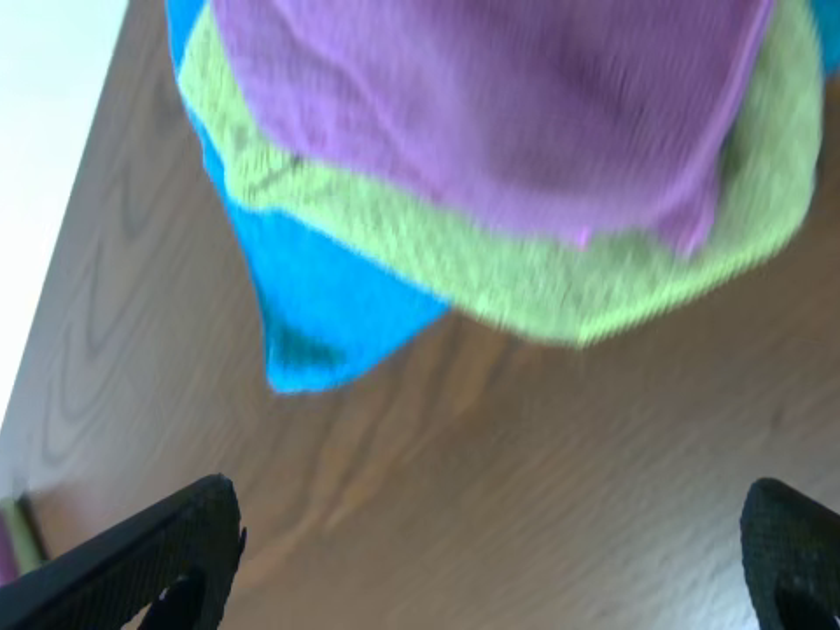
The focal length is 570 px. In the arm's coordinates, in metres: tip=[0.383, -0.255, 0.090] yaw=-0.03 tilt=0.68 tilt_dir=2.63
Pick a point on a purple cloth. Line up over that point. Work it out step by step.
Purple cloth: pixel (543, 111)
Going straight down, the gripper lands at: (674, 392)
Error right in the picture ≈ -0.027 m
Error up in the picture ≈ 0.081 m
Picture right, in the arm's axes = (cos(yaw), sin(yaw)) = (cos(-0.03), sin(-0.03)) = (1.000, -0.030)
Picture up, in the arm's axes = (-sin(yaw), cos(yaw)) = (0.030, 1.000)
Move = error right × picture right + error up × picture up = -0.027 × (1.000, -0.030) + 0.081 × (0.030, 1.000) = (-0.025, 0.082) m
Target = tip + move = (0.383, -0.255) + (-0.025, 0.082) = (0.358, -0.173) m
Distance to move = √((-0.025)² + 0.082²) = 0.086 m
Lined up to begin with (within 0.02 m)? 0.086 ≥ 0.02, so no
